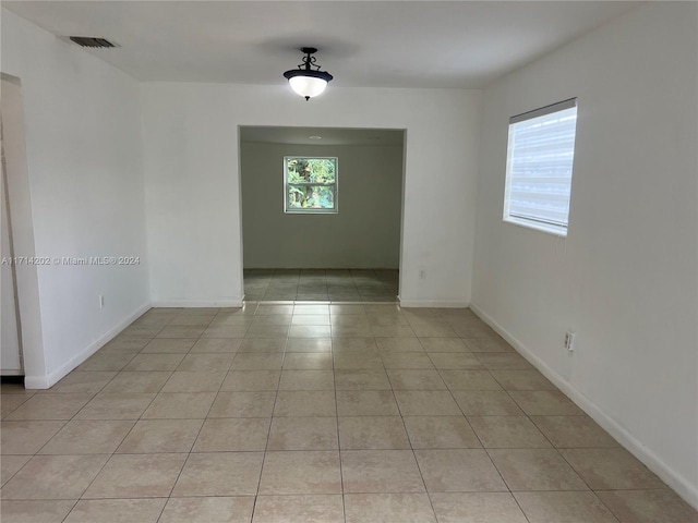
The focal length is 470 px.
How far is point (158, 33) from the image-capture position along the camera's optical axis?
9.70 feet

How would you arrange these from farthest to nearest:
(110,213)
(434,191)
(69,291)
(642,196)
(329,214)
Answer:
(329,214) → (434,191) → (110,213) → (69,291) → (642,196)

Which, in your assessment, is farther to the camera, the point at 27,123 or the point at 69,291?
the point at 69,291

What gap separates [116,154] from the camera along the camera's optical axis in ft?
13.0

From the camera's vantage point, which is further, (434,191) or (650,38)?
(434,191)

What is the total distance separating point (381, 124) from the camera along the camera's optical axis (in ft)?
15.5

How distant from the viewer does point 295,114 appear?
15.3 feet

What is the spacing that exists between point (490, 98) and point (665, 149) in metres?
2.59

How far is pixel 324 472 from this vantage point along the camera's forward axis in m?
2.19

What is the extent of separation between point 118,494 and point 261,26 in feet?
8.34

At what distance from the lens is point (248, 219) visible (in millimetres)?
7945

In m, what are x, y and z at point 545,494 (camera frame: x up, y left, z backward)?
(-1.02, -0.86, -2.06)

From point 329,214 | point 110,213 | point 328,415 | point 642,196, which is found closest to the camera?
point 642,196

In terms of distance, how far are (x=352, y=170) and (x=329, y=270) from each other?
1.73m

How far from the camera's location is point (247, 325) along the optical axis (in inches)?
173

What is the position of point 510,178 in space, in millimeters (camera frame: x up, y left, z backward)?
(716, -1389, -4051)

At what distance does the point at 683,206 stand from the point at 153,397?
3.00 metres

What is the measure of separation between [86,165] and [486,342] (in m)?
3.42

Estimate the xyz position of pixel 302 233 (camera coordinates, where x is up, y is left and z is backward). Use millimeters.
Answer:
(472, 787, -8016)

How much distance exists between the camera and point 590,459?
2.32 m

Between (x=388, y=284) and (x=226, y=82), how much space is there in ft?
11.0

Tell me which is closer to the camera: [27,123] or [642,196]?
[642,196]

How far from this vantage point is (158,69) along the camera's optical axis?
3971 millimetres
